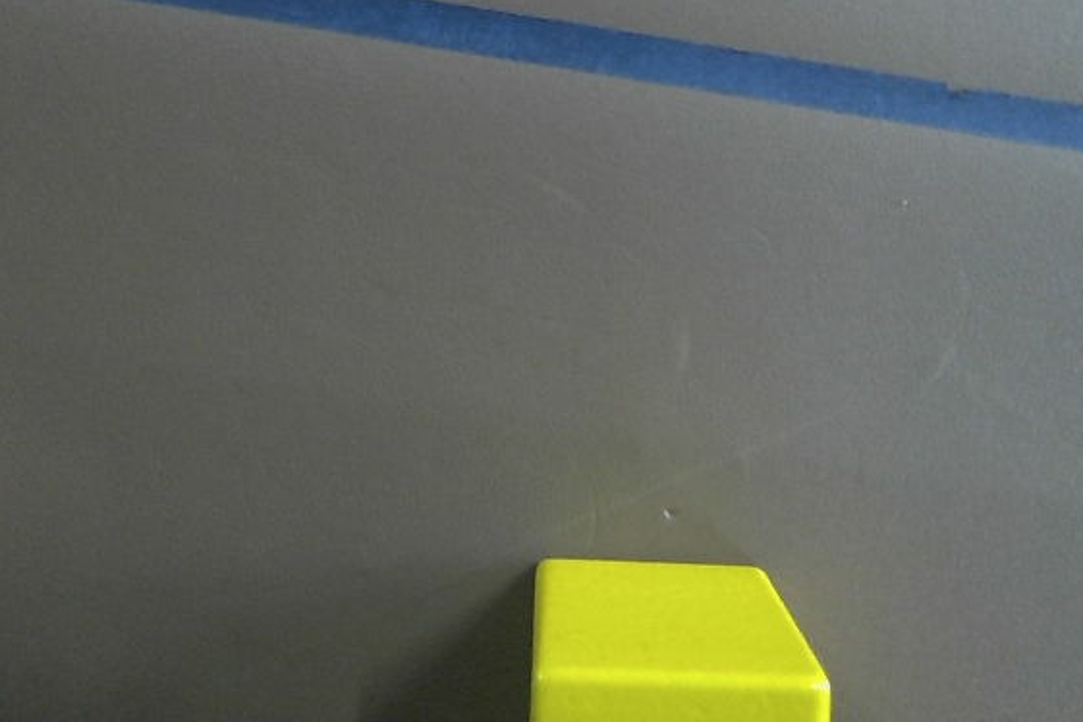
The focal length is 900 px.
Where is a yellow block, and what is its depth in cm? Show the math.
Location: (639, 639)
Endpoints: (535, 640), (804, 640)
Apparent size = 804 − 535 = 269 px
Physical size ≈ 4.9 cm
Distance from the camera = focal length × physical size ÷ apparent size = 900 × 4.9 ÷ 269 = 16.4 cm
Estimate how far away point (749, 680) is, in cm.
15.0
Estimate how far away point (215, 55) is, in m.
0.191
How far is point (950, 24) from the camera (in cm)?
19.3
